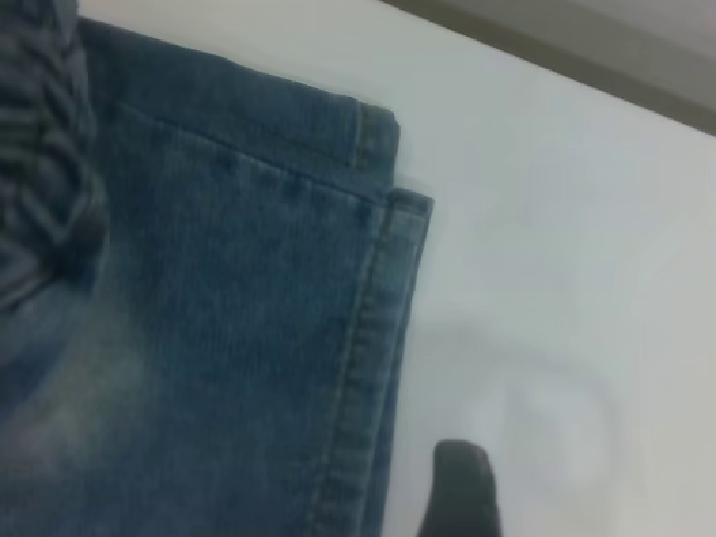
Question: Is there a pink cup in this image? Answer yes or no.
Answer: No

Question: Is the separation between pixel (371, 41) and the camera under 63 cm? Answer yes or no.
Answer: Yes

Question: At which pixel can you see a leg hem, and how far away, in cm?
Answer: (379, 337), 40 cm

